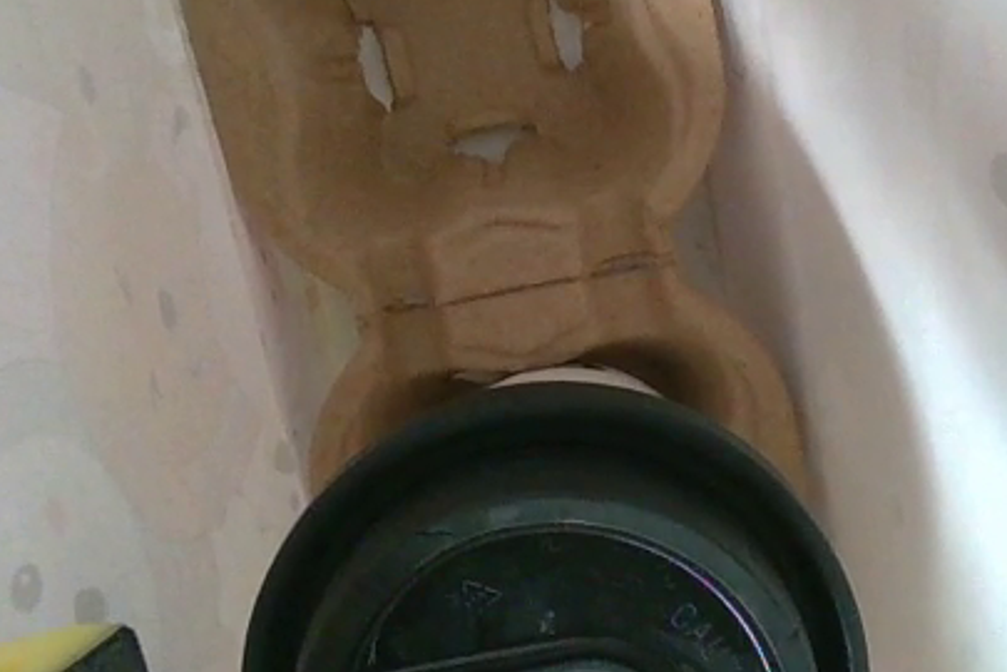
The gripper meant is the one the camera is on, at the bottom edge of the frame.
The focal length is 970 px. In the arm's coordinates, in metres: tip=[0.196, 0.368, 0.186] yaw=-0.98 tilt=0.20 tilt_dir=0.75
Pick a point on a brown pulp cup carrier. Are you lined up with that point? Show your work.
Brown pulp cup carrier: at (602, 148)
Where the gripper would land: (614, 513)
Gap right in the picture ≈ -0.003 m
Gap up in the picture ≈ 0.035 m
Picture right, in the arm's axes = (cos(yaw), sin(yaw)) = (cos(-0.98), sin(-0.98)) = (0.557, -0.830)
Picture up, in the arm's axes = (-sin(yaw), cos(yaw)) = (0.830, 0.557)
Move = gap right × picture right + gap up × picture up = -0.003 × (0.557, -0.830) + 0.035 × (0.830, 0.557) = (0.027, 0.022) m
Goal = tip + move = (0.196, 0.368) + (0.027, 0.022) = (0.223, 0.390) m
Length of the move = √(0.027² + 0.022²) = 0.035 m
Lined up (within 0.02 m)? 0.035 ≥ 0.02, so no
